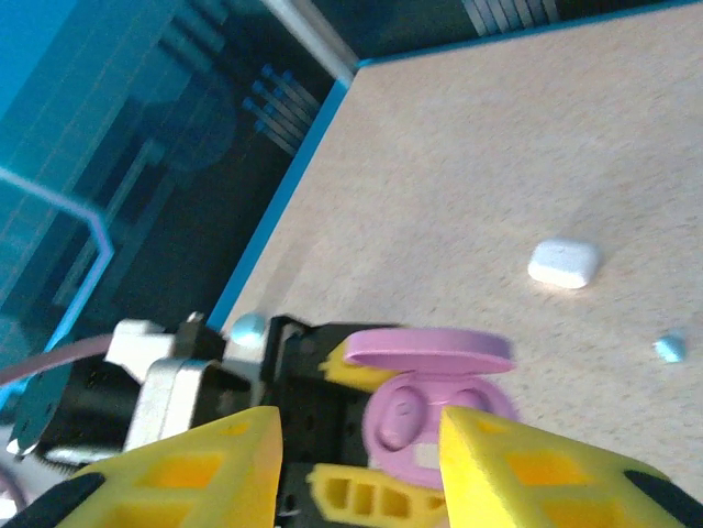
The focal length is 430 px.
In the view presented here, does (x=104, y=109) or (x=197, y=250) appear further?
(x=197, y=250)

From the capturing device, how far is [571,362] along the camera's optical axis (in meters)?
0.39

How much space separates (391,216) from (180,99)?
0.41 meters

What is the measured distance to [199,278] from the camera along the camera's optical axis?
2.639ft

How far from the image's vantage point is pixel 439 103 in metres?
0.65

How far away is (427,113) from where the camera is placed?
0.66 metres

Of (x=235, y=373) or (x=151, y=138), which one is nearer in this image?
(x=235, y=373)

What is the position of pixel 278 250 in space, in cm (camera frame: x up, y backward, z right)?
(3.2, -75.8, -13.1)

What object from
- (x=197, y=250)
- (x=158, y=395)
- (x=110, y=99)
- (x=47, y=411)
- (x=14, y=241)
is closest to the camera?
(x=158, y=395)

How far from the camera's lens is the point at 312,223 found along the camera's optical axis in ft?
2.38

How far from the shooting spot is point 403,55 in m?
0.78

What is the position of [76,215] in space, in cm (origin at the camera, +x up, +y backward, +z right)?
(8.2, -65.3, -42.4)

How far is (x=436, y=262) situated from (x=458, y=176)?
0.409 feet

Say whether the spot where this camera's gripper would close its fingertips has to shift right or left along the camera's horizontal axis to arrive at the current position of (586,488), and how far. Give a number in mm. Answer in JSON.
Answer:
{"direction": "right", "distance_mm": 31}

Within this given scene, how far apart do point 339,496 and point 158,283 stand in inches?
26.86

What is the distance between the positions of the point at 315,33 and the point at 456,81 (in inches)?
12.93

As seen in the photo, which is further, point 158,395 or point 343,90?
point 343,90

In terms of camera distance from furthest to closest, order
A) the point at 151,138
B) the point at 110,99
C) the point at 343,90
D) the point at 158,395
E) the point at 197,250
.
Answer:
the point at 343,90 → the point at 197,250 → the point at 151,138 → the point at 110,99 → the point at 158,395

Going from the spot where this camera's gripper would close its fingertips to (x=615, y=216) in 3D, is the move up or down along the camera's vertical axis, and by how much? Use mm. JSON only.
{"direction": "up", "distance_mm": 85}

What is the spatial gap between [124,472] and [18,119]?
2.343 feet

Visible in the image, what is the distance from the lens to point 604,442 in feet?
1.13

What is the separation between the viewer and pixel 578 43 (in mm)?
532

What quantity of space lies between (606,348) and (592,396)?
1.73 inches

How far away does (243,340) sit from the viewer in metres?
0.68

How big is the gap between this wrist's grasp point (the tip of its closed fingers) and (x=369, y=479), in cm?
8.3

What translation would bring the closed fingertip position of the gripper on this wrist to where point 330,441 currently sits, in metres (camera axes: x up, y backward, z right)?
(-0.049, -0.115, -0.013)

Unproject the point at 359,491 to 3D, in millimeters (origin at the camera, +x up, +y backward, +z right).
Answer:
(-85, -163, 3)
